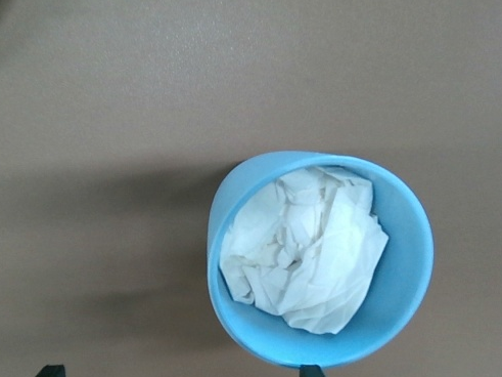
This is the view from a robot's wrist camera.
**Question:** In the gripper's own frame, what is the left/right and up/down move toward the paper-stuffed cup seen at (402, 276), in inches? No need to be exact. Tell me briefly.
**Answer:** Shift it 3 inches right and 2 inches up.

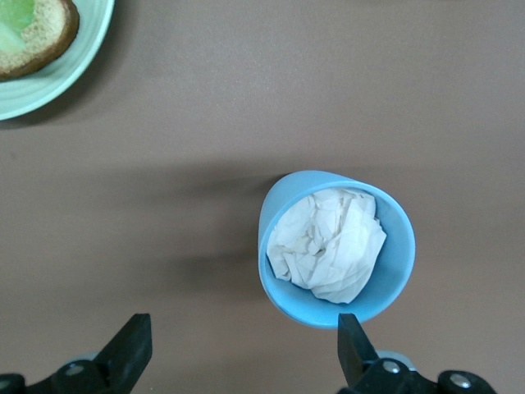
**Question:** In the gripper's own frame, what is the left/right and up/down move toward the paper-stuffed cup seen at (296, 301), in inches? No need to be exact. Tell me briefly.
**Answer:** Shift it 1 inch right and 0 inches up.

